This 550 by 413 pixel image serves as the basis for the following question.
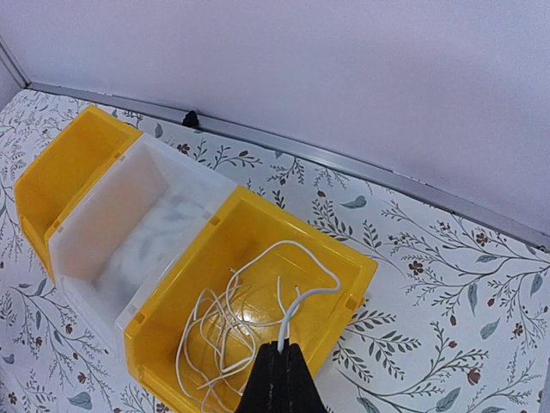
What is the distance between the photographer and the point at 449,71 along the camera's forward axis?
19.8cm

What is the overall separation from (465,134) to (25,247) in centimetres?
54.3

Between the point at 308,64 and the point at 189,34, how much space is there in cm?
14.1

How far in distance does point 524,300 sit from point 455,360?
11.2cm

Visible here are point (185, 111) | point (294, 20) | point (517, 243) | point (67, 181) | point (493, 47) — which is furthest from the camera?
point (185, 111)

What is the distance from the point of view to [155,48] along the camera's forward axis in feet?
1.038

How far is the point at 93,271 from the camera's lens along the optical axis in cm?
26.3

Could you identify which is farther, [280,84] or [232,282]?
[280,84]

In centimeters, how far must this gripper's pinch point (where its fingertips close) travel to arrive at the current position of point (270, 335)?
15.4

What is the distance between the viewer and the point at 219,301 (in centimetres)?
25.3

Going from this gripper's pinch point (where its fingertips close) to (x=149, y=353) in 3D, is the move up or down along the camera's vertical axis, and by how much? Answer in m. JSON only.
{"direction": "down", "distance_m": 0.063}

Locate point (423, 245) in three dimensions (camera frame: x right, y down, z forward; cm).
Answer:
(14.9, 4.2, 27.1)

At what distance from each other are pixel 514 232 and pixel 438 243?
0.119 m

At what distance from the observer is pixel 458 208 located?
0.297 m

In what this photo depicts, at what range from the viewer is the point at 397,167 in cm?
32.6

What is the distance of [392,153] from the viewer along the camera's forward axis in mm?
312

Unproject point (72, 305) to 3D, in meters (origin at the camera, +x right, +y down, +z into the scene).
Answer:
(-0.195, 0.097, 0.223)

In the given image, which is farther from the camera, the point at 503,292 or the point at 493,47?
the point at 503,292

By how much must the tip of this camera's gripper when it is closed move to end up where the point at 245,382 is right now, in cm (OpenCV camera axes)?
(-2.7, 9.7, 12.2)

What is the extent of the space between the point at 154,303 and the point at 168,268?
2.7 centimetres

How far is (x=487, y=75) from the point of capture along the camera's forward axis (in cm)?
18.1

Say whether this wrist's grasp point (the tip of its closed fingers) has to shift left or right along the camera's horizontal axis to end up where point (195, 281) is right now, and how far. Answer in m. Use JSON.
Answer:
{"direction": "left", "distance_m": 0.063}

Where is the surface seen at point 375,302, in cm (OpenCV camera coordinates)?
(9.1, 8.9, 24.8)

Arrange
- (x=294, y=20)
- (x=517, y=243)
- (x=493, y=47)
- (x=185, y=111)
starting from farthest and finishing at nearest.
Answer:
(x=185, y=111), (x=517, y=243), (x=294, y=20), (x=493, y=47)

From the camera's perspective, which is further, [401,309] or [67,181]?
[67,181]

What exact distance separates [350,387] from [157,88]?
44.3cm

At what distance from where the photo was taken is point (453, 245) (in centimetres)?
26.8
